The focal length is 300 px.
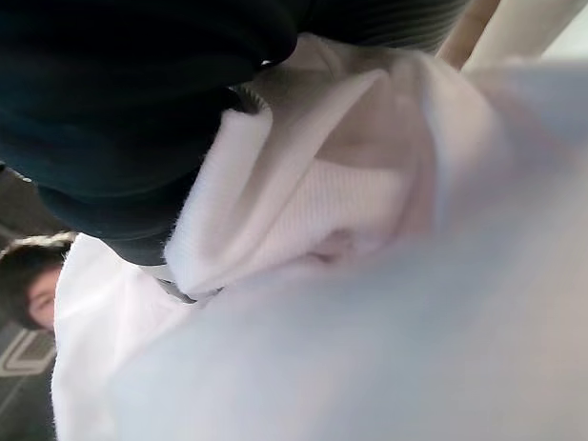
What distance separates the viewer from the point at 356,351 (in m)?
0.104

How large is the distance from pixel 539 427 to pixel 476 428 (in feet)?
0.063

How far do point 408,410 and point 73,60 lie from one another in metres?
0.120

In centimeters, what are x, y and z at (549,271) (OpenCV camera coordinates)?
(9.1, 1.9, 11.1)

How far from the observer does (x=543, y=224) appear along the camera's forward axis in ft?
0.383

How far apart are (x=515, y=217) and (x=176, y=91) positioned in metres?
0.120

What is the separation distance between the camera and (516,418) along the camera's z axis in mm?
99

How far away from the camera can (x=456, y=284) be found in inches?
4.19

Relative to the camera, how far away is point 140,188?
0.064m

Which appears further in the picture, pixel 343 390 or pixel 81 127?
pixel 343 390

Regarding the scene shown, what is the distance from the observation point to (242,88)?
8.1cm

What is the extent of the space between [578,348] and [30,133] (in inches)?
5.93

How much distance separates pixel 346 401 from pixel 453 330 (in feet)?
0.139

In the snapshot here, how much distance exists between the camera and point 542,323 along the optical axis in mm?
100

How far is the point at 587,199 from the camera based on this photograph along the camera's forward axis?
11.1 cm

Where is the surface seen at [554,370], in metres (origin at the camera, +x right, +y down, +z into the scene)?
(0.080, 0.046, 0.094)

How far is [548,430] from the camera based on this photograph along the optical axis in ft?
0.311

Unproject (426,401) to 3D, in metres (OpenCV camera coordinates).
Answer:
(0.042, 0.058, 0.096)

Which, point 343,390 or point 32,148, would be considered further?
point 343,390

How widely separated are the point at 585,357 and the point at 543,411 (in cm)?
2.1
